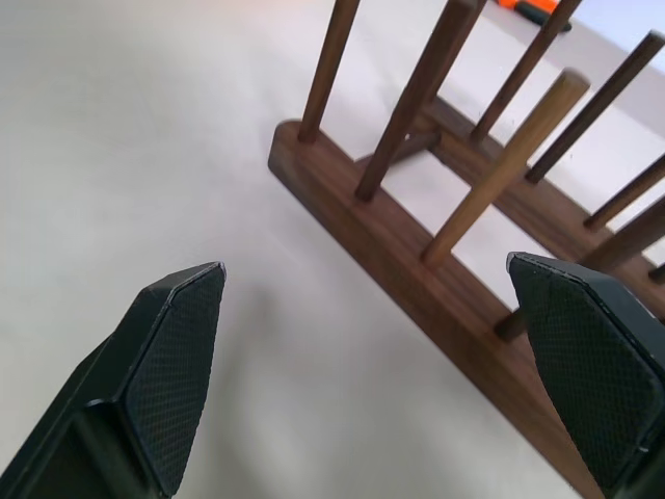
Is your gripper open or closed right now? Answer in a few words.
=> It is open.
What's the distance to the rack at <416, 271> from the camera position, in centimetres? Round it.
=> 16 cm.
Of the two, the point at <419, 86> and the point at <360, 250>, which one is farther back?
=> The point at <360, 250>.
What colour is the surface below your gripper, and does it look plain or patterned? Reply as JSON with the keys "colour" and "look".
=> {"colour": "white", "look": "plain"}
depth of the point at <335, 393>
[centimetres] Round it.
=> 13 cm.
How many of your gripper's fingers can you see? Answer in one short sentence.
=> Two gripper fingers are visible.
